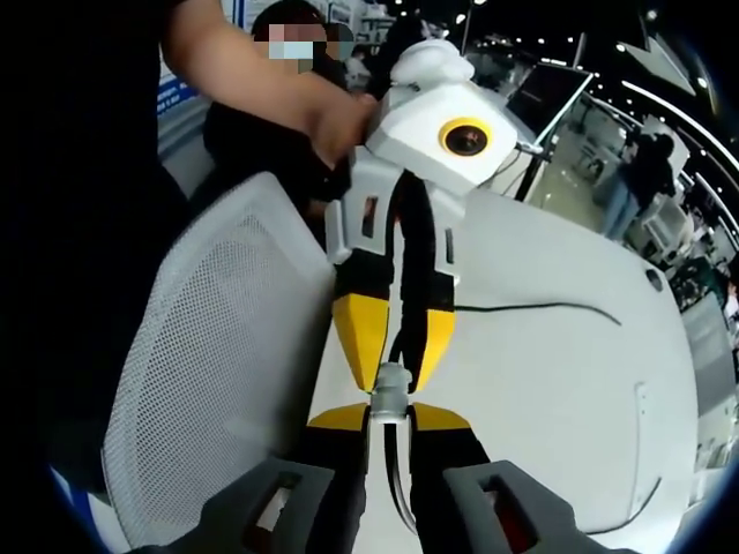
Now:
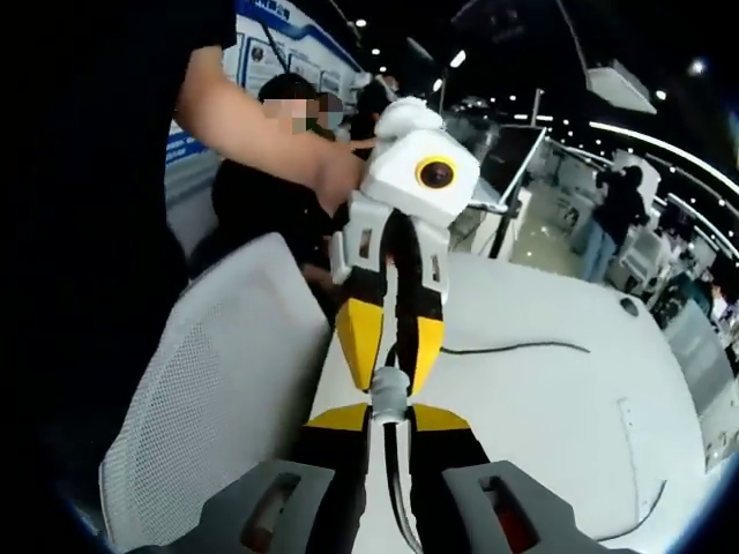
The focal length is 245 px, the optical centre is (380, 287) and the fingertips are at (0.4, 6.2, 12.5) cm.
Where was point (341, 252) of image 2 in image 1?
[339, 228]
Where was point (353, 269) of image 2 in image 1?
[354, 252]
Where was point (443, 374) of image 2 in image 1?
[463, 336]
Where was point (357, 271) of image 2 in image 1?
[358, 254]
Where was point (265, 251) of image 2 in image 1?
[255, 195]
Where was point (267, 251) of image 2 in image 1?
[258, 195]
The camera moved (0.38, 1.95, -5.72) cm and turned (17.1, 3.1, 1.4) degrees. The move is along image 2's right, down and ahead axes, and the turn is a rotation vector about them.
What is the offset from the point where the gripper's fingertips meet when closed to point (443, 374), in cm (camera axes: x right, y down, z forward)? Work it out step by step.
In image 1: (463, 336)
Lens distortion: too large to triangulate
Estimated depth ≈ 33.5 cm
Right of the camera ≈ 9.3 cm
Down from the camera ≈ 12.8 cm
From the fingertips = (right, down, depth) - fingertips = (9.3, 12.8, 33.5) - (0.4, 6.2, 12.5) = (8.9, 6.6, 21.0) cm
If I closed now, would that point be between the fingertips? no
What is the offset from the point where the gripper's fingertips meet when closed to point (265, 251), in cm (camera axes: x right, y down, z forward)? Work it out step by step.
In image 1: (255, 195)
Lens distortion: too large to triangulate
Estimated depth ≈ 29.2 cm
Right of the camera ≈ -15.1 cm
Down from the camera ≈ -4.7 cm
From the fingertips = (right, down, depth) - fingertips = (-15.1, -4.7, 29.2) - (0.4, 6.2, 12.5) = (-15.5, -10.9, 16.7) cm
If I closed now, would that point be between the fingertips? no
